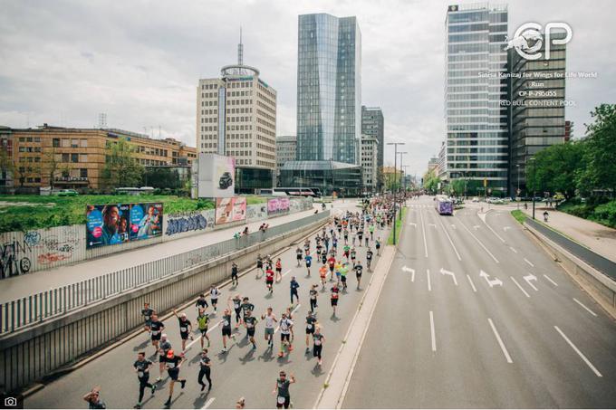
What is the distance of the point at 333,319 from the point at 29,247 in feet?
51.9

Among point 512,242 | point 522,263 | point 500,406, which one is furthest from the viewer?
point 512,242

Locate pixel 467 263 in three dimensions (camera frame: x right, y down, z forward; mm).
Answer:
(12928, 4761, 30000)

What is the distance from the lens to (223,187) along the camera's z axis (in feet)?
147

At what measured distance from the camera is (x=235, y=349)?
14094 millimetres

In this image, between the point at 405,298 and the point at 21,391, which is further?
the point at 405,298

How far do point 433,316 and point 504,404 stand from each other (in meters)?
7.52

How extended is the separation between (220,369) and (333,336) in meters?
5.01

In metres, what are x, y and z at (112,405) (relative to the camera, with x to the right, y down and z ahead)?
(-5.43, 5.60, 10.33)

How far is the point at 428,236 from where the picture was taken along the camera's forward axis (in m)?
44.6

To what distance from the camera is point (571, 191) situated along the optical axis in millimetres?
73750

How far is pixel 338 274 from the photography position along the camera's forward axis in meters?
22.4

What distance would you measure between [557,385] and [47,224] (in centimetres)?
2421

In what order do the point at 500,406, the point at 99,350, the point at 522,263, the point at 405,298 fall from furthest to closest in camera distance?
the point at 522,263 → the point at 405,298 → the point at 99,350 → the point at 500,406

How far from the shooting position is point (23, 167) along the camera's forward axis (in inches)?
2894

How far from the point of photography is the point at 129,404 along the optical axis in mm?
10445

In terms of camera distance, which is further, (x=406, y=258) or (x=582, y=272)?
(x=406, y=258)

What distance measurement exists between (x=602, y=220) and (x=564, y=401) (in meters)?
47.8

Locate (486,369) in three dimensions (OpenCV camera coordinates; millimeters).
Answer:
(6001, 5558, 12508)

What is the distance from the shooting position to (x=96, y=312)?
44.8 ft

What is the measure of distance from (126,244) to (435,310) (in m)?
20.5

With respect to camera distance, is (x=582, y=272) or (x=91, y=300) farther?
(x=582, y=272)

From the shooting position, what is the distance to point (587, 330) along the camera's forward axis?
16.3m
